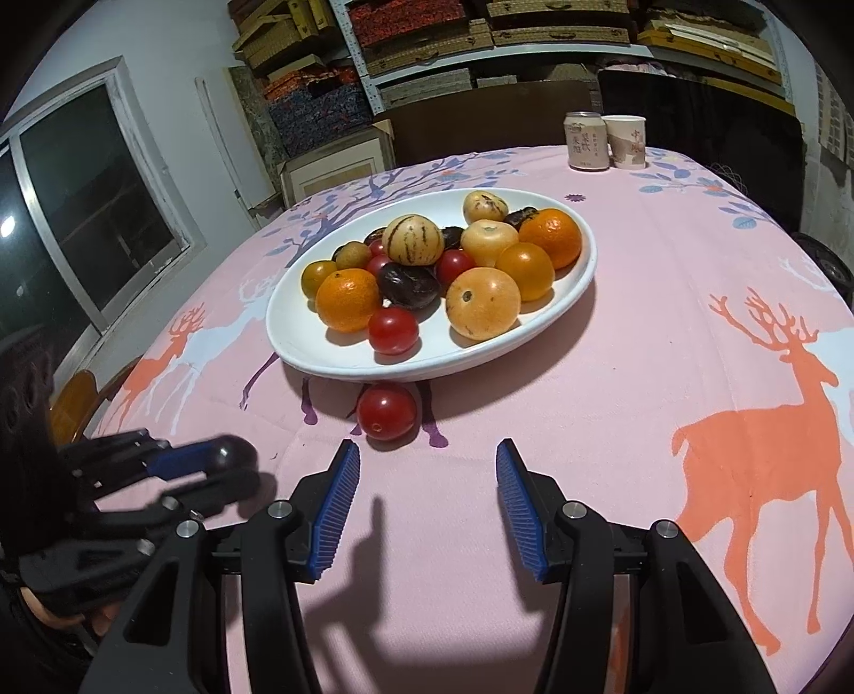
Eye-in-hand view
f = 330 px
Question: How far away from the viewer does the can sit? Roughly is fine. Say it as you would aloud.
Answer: Thirty-five centimetres.

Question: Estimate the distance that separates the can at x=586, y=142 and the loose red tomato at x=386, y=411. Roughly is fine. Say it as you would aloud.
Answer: Forty-six centimetres.

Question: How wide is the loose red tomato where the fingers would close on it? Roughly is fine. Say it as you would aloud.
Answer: Three centimetres.

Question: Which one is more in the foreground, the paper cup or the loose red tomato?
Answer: The loose red tomato.

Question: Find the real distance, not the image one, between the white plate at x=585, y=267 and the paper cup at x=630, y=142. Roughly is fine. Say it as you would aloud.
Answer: Thirty-seven centimetres.

